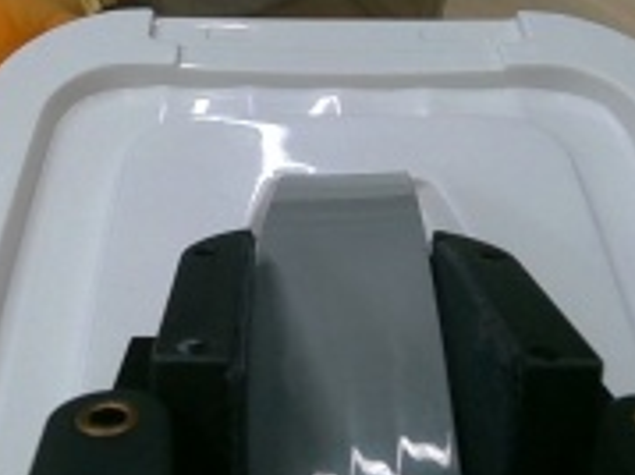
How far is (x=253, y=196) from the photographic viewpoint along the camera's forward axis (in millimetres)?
161

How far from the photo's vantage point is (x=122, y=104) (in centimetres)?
17.3

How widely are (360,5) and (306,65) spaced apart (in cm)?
10.6

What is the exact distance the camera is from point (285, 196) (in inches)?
4.32

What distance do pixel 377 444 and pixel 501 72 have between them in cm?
12.4

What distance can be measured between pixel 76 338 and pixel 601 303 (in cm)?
9.6

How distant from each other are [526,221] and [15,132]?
109 millimetres

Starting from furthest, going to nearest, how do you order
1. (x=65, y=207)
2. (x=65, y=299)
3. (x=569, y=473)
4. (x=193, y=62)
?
(x=193, y=62) > (x=65, y=207) > (x=65, y=299) > (x=569, y=473)

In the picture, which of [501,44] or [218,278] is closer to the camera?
[218,278]

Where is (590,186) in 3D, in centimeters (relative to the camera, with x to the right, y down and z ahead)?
(5.9, -1.1, 17.2)

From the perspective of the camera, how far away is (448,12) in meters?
0.358

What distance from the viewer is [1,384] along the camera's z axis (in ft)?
0.383

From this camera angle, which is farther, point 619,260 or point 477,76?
point 477,76

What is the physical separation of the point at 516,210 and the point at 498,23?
0.054m

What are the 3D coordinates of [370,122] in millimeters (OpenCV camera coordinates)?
(12, -26, 176)

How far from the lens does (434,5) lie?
0.305 metres

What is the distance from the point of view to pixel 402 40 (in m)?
0.186

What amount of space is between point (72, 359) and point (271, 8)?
16.4 cm

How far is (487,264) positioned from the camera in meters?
0.091

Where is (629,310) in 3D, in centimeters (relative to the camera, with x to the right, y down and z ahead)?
(5.8, 1.4, 14.8)

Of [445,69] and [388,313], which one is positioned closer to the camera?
[388,313]

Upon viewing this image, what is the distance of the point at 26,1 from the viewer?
0.769 feet

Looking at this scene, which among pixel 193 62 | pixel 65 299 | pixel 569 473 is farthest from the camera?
pixel 193 62
